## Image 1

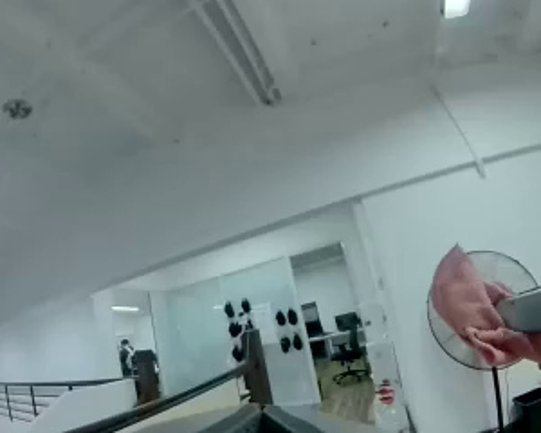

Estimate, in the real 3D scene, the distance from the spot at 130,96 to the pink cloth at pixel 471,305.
3.10 m
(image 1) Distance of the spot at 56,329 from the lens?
3.26 m
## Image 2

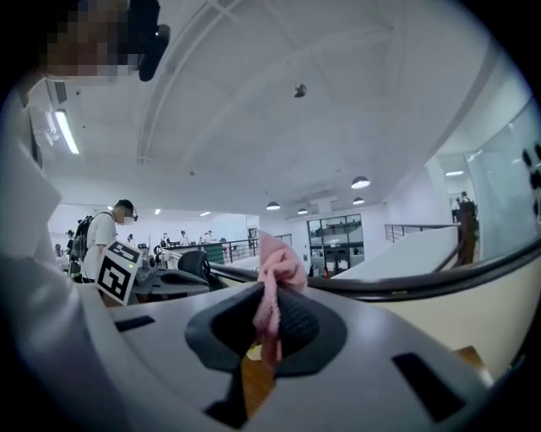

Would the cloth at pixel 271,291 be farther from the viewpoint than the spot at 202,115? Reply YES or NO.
NO
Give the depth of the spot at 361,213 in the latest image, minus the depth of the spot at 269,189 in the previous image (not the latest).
2.94 m
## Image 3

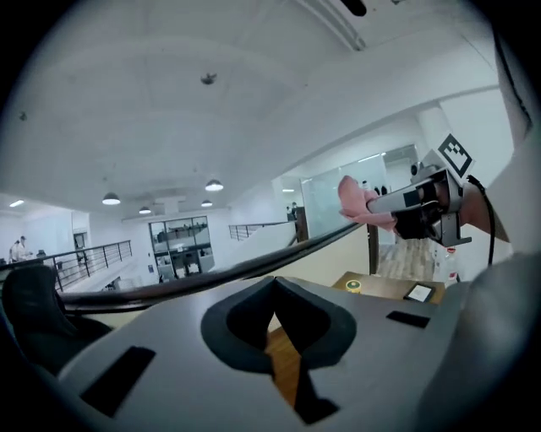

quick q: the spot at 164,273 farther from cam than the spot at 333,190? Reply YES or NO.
YES
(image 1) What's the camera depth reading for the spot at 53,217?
3.46 m
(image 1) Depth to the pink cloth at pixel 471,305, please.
0.14 m
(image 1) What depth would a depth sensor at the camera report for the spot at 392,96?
2.51 m
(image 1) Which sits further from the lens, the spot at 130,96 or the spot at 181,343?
the spot at 181,343
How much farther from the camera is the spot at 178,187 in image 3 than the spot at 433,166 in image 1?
2.26 m
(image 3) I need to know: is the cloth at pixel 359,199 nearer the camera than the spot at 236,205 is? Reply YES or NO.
YES
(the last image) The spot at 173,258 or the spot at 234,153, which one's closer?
the spot at 234,153
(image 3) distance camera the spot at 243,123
2.70 m
